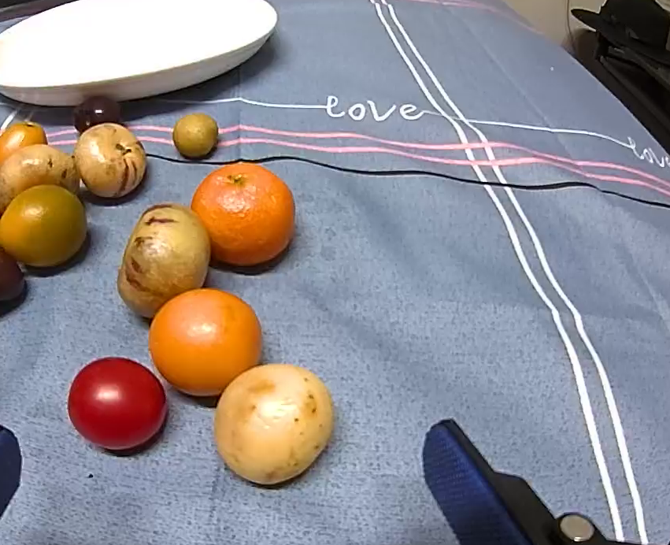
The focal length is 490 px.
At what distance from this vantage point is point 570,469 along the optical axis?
0.160 m

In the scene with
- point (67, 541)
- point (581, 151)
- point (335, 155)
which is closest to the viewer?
point (67, 541)

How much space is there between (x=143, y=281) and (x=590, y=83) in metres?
0.492

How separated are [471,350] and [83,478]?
0.157 metres

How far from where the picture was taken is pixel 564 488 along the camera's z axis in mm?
155

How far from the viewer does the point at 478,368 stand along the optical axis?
190 millimetres

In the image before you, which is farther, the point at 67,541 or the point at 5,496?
the point at 67,541

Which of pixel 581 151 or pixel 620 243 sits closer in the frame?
pixel 620 243

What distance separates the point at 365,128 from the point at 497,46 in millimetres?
249

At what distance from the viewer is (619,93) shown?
3.327 feet

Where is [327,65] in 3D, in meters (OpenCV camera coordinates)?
(0.000, -0.165, 0.365)

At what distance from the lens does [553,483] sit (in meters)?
0.157

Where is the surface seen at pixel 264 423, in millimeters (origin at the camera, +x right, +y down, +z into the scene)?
(-19, 43, 132)

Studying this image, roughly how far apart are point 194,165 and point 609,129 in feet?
1.114

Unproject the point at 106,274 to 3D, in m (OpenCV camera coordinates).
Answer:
(-0.103, 0.000, 0.202)

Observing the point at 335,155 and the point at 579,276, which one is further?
the point at 335,155

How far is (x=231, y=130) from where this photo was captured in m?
0.288

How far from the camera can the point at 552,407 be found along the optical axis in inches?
7.04

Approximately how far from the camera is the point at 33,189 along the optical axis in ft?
0.613

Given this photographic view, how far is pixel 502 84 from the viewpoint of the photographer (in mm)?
376

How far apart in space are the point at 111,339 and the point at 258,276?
69 mm

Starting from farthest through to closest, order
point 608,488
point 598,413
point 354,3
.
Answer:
point 354,3 → point 598,413 → point 608,488

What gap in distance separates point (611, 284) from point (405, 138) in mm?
153
